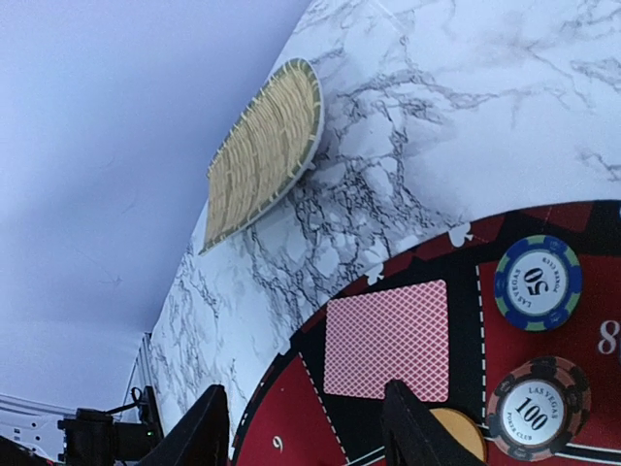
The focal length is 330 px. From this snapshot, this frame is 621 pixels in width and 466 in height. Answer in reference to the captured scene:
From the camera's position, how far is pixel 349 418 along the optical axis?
7.08 inches

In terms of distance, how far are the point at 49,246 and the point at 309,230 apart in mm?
439

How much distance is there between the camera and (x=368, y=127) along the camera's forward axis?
0.815 feet

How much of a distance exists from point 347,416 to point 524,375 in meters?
0.114

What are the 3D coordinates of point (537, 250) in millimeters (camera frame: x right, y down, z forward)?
(98, 9, 117)

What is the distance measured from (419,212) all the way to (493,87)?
0.091m

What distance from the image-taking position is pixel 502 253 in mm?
142

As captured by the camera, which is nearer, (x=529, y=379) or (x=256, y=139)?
(x=529, y=379)

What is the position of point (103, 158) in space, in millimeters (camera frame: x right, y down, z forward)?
(-286, -103, 416)

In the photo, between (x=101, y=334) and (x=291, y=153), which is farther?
(x=101, y=334)

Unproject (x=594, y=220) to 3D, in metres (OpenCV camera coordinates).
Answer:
(0.128, -0.004, 0.108)

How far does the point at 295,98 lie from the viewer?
1.058ft

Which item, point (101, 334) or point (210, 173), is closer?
point (210, 173)

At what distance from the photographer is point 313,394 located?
0.209 meters

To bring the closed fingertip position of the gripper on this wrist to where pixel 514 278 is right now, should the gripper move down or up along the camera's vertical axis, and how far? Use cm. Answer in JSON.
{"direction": "up", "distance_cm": 3.1}

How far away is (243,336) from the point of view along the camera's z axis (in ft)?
0.991

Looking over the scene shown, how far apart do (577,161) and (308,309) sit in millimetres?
200

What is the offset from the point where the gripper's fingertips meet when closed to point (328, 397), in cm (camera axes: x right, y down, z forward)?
(1.6, 5.7, 10.5)

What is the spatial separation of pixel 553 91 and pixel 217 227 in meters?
0.319

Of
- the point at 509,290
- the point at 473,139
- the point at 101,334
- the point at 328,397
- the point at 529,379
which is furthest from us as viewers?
the point at 101,334

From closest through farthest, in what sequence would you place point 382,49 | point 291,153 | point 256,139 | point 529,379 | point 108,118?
1. point 529,379
2. point 382,49
3. point 291,153
4. point 256,139
5. point 108,118

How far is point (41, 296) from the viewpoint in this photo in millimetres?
452

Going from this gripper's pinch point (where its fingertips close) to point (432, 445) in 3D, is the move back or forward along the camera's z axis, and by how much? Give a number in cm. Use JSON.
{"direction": "back", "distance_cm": 3.5}

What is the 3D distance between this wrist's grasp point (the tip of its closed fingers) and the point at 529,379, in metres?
0.087

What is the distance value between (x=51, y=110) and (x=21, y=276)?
28.2 centimetres

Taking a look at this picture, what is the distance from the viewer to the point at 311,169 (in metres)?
0.288

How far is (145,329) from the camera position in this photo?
0.577 metres
